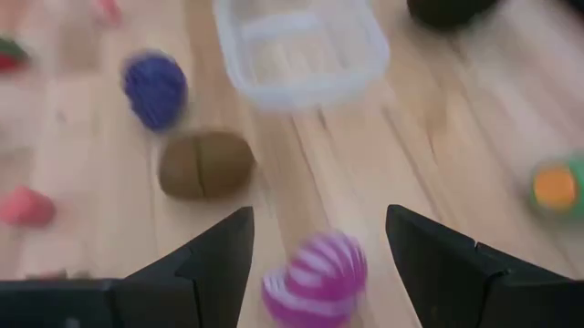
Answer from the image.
Measuring in pixels up from the bottom edge of the photo, is the ball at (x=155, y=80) at a greater height than the pink-and-white striped toy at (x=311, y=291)?
Yes
If your gaze crosses the photo side to side and lands on the ball earlier than the pink-and-white striped toy, which edge is it heading toward, left or right?
Right
When the gripper slides sideways to push the ball, which side of the gripper trails, left or right, from the camera's view?
Right
With y pointing up, when moving the mouse from the ball to the pink-and-white striped toy, is the vertical offset positive or negative?
Negative
